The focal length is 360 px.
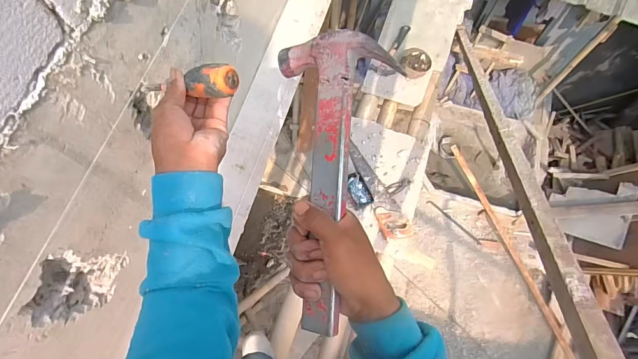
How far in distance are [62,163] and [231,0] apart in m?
0.394

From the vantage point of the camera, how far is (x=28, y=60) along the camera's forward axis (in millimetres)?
315

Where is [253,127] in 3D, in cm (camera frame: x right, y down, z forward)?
(-13.9, -11.1, 77.6)

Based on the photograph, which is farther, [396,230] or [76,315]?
[396,230]

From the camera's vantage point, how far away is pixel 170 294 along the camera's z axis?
309mm

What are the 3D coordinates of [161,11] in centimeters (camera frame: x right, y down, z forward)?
(-19.9, -21.3, 46.1)

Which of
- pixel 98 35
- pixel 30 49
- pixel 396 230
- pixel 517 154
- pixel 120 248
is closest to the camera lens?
pixel 30 49

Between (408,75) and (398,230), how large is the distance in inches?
27.93

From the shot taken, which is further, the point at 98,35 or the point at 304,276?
the point at 98,35

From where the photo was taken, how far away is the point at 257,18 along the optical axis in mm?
740

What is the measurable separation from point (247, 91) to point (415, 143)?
3.049 ft

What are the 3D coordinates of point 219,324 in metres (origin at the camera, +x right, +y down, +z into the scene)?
(-0.088, 0.128, 0.322)

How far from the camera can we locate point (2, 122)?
0.308 meters

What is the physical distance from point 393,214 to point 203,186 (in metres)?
1.120

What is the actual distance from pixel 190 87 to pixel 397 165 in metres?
1.187

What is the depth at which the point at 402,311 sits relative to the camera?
12.57 inches

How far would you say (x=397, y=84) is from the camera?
5.308 feet

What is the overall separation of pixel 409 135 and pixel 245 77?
3.246 ft

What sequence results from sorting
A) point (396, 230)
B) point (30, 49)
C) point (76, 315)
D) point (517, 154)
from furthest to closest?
point (396, 230), point (517, 154), point (76, 315), point (30, 49)

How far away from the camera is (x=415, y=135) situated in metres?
1.561

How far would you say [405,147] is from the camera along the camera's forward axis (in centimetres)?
151.7

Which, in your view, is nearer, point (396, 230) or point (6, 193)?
point (6, 193)

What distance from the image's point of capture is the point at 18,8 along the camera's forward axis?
11.63 inches
